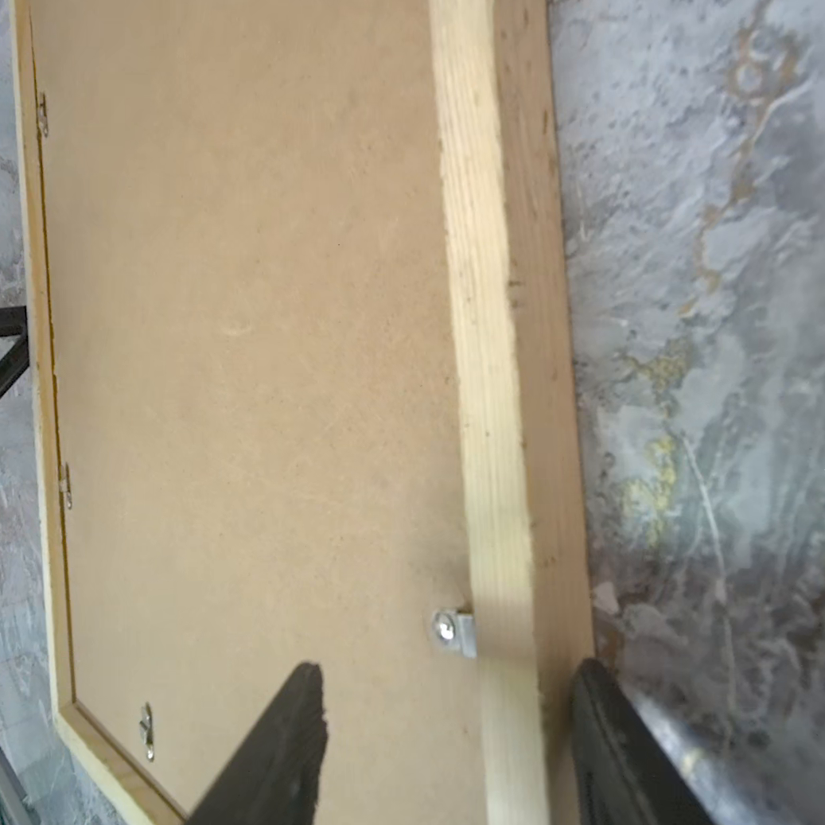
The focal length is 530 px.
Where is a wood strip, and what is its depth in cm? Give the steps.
Location: (505, 245)
Opposite edges: (459, 397), (574, 389)
Apparent size = √((574 − 459)² + (397 − 389)²) = 115 px
Physical size ≈ 2.2 cm
Depth = focal length × physical size / apparent size = 530 × 2.2 / 115 = 10.1 cm
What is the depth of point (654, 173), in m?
0.094
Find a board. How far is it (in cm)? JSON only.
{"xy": [287, 122], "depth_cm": 14.4}
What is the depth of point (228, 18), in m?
0.161
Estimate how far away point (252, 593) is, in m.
0.166
